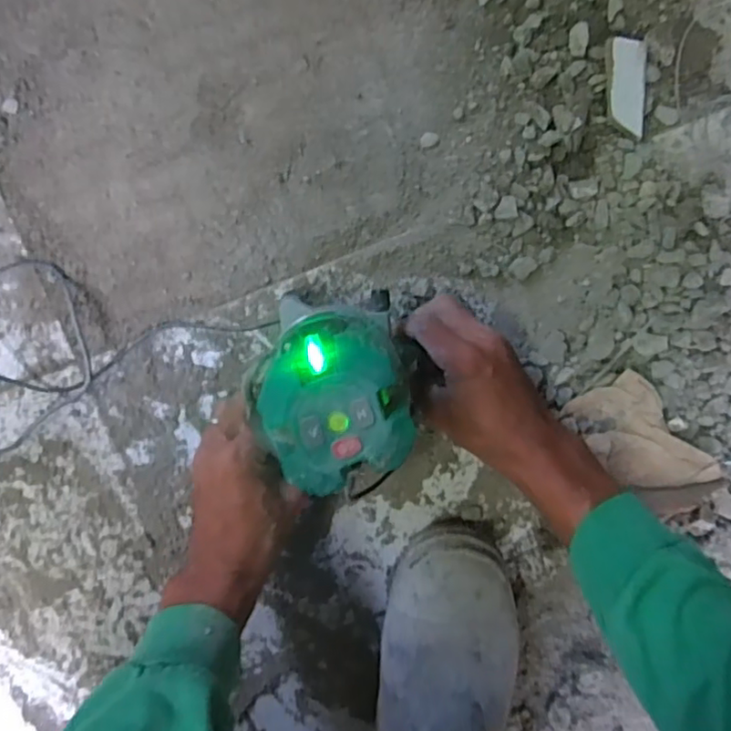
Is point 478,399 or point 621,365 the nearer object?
point 478,399

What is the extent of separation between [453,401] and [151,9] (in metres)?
0.383

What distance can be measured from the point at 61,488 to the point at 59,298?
0.507 ft

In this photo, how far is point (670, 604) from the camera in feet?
1.211

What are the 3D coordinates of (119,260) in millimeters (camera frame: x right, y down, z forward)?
(-196, -87, 493)

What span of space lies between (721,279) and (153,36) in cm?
50.1

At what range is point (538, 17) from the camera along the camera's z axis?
475mm

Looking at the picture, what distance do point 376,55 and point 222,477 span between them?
1.141 feet

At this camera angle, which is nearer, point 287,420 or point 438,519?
point 287,420

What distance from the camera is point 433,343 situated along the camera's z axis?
0.445m

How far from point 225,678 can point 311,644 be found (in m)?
0.173

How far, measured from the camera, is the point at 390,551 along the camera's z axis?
1.796 ft

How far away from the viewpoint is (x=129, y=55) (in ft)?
1.537

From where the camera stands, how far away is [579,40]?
0.475m

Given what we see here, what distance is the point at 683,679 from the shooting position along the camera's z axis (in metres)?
0.358

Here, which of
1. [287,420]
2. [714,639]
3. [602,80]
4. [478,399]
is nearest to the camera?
[287,420]

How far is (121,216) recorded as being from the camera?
0.487 metres

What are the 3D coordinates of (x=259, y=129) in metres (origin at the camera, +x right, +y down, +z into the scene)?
(-0.085, -0.192, 0.481)

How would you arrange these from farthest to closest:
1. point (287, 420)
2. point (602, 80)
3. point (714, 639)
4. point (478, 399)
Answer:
1. point (602, 80)
2. point (478, 399)
3. point (714, 639)
4. point (287, 420)

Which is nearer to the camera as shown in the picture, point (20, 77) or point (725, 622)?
point (725, 622)

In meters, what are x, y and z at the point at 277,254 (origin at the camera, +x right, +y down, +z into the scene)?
(-0.071, -0.093, 0.499)

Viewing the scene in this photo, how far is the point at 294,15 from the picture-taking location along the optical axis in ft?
1.532

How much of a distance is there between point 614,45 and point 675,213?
147 mm
